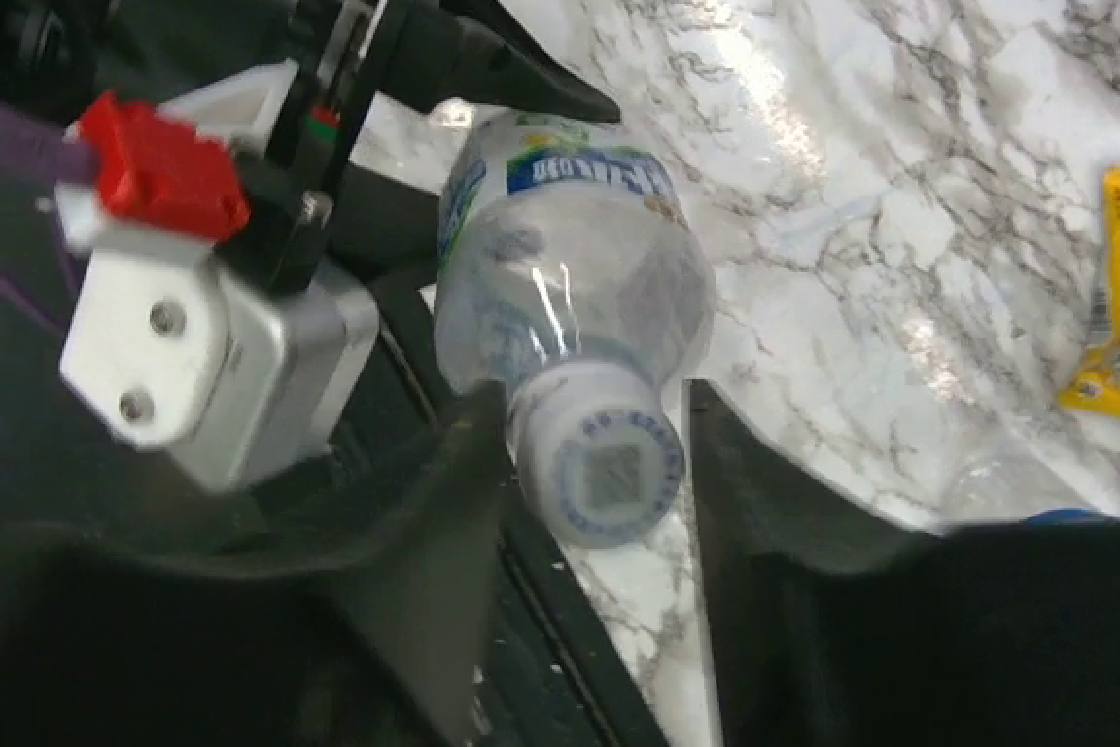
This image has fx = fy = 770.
The vertical direction in the picture that takes the marble to the small whitish bottle cap at (x=597, y=448) is down.
To reach the marble, the small whitish bottle cap at (x=597, y=448) would have to move horizontally in the image, toward the right.
the marble is the destination; in depth from the camera, the small whitish bottle cap at (x=597, y=448) goes farther
